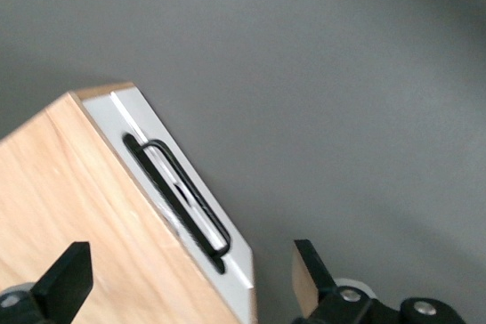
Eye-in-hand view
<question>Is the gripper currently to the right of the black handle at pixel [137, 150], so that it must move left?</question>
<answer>yes</answer>
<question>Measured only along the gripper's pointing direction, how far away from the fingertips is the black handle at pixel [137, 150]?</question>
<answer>around 9.2 in</answer>
